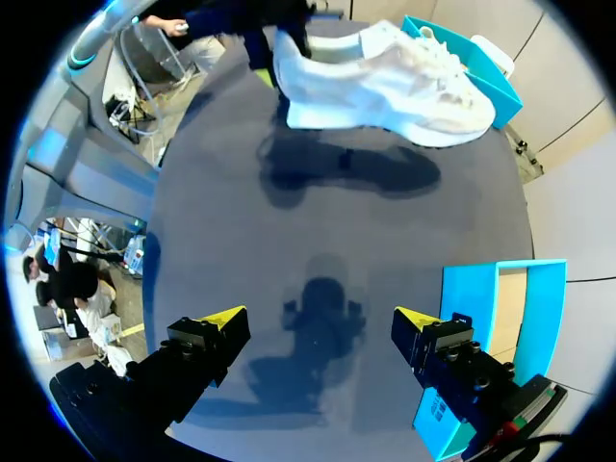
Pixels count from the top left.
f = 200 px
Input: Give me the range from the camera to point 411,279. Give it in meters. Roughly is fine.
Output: About 0.32 m
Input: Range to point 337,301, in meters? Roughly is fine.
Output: About 0.32 m
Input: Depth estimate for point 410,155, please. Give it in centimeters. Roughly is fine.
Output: About 36 cm
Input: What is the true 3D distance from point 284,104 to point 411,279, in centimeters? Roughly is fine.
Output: About 45 cm
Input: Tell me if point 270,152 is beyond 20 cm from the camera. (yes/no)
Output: Yes
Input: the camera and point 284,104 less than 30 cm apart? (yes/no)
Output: No
